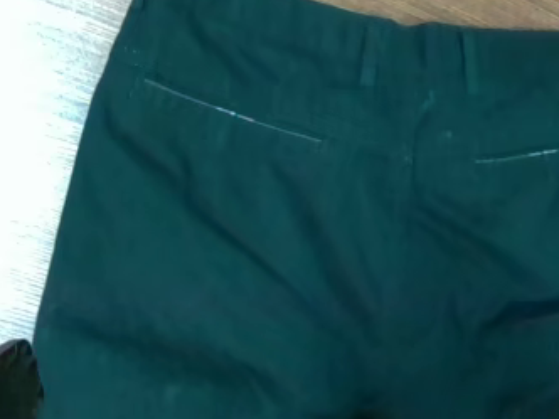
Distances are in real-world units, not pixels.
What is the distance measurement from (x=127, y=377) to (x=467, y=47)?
333mm

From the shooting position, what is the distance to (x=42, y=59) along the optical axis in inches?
14.35

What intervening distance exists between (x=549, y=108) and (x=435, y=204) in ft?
0.405

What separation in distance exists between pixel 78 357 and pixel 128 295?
0.048 metres

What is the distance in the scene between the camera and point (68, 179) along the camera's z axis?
0.370 metres

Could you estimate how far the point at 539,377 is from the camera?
412mm

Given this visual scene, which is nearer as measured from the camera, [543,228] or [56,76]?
[56,76]

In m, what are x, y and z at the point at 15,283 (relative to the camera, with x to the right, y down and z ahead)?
(-0.171, 0.048, 0.368)

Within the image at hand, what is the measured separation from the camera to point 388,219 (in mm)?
396

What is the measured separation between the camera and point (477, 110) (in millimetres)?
404

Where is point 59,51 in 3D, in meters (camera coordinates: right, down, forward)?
(-0.147, -0.106, 0.366)

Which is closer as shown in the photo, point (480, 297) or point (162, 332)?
point (162, 332)

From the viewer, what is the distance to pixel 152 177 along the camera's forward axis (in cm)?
36.8

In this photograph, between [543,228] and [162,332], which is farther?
[543,228]

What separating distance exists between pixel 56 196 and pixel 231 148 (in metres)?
0.119

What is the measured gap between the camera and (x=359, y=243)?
392 mm

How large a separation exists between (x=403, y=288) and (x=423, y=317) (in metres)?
0.026

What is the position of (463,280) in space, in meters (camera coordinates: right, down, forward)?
(0.138, 0.052, 0.405)

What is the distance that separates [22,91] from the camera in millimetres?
363

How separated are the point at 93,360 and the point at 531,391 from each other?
1.035ft

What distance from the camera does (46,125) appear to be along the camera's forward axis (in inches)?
14.43
